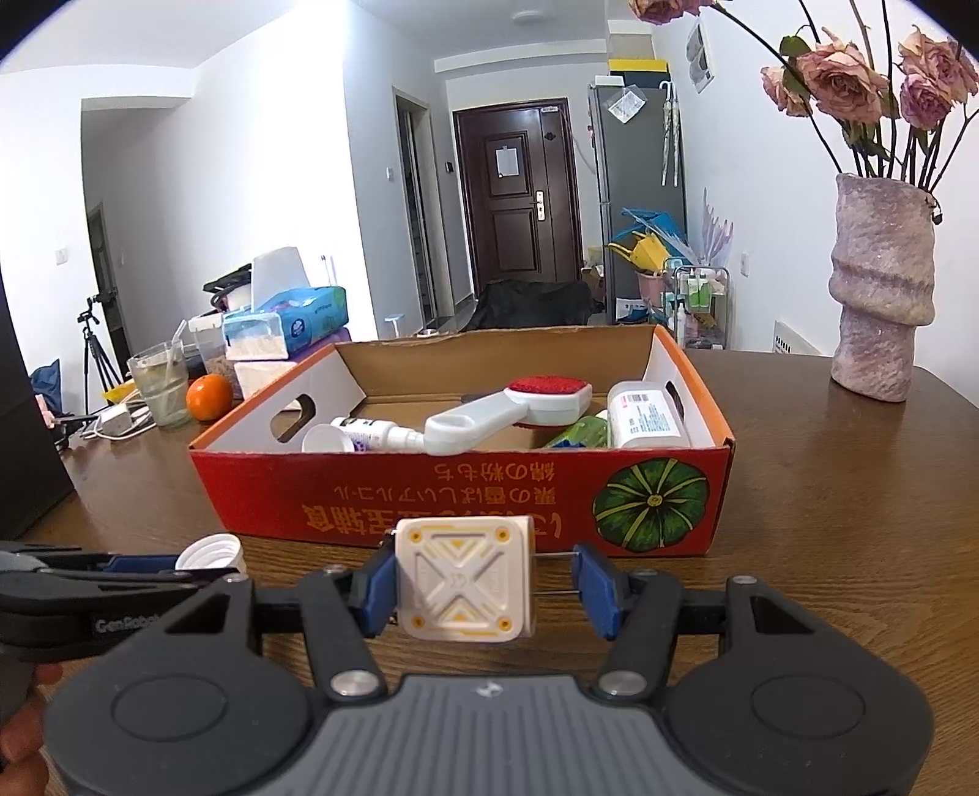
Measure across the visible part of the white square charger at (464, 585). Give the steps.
Actual span ~ 3.5 cm
Edges: (464, 517), (464, 642)
Apparent span = 642 - 517 = 125 px
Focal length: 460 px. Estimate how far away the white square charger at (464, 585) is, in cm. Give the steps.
Depth = focal length * actual span / apparent span = 460 * 3.5 / 125 = 12.9 cm
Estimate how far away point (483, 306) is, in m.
1.77
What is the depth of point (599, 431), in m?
0.31
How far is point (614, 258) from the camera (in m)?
2.74
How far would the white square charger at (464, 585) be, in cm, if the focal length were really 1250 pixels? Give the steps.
Depth = focal length * actual span / apparent span = 1250 * 3.5 / 125 = 35.0 cm
